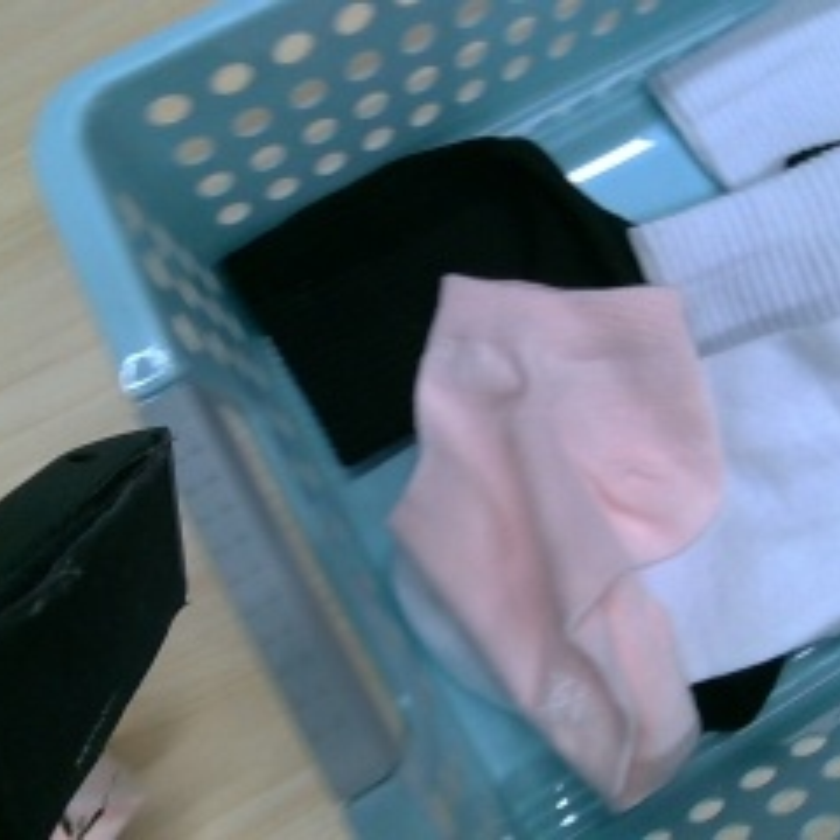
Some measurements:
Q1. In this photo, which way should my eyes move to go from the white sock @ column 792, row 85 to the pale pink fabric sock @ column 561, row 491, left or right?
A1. left

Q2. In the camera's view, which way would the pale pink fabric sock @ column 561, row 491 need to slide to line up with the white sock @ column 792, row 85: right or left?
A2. right

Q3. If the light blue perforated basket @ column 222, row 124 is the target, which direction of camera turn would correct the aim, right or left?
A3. left

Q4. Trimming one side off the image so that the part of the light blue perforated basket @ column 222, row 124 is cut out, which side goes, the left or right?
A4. left

